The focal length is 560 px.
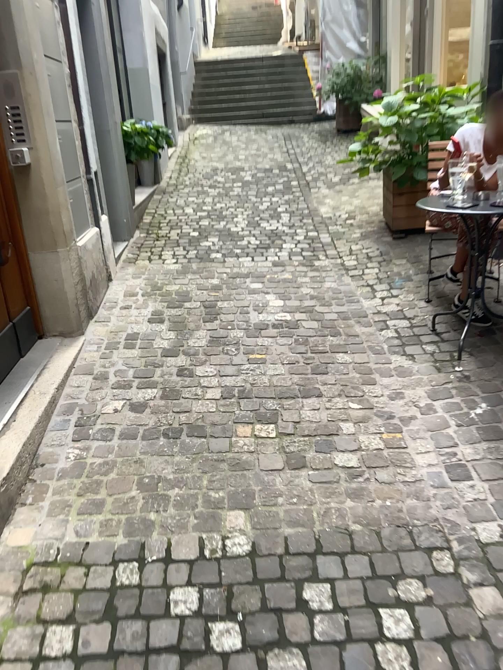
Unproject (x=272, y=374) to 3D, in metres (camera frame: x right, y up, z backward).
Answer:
(0.11, -0.23, -2.73)

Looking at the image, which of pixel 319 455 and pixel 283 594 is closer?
pixel 283 594

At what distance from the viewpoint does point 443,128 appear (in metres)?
3.87

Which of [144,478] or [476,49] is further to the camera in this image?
[476,49]

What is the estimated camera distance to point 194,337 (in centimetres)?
308

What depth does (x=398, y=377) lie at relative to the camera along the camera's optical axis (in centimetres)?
269

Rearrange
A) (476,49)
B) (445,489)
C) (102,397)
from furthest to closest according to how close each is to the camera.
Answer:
(476,49) → (102,397) → (445,489)

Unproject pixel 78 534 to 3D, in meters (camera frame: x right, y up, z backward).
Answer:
(-0.56, -0.68, -1.84)

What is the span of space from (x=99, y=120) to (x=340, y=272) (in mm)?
2145

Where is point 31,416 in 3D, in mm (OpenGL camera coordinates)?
(-891, -360, -2283)

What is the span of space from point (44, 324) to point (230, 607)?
1.90 m

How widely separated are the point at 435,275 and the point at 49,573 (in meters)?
2.91

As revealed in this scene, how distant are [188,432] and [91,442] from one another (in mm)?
393

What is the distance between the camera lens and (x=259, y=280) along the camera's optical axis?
3836mm

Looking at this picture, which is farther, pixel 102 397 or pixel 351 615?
pixel 102 397

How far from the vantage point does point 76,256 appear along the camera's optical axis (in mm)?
3133

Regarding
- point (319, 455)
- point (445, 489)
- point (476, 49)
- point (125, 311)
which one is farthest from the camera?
point (476, 49)

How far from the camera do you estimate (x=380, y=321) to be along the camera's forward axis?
10.6 feet

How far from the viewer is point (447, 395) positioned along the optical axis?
99.3 inches

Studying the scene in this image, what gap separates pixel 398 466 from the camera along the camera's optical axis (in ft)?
6.98

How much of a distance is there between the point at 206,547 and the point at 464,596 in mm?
780

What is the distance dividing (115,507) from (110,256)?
2.45 metres

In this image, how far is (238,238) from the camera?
4.65 m
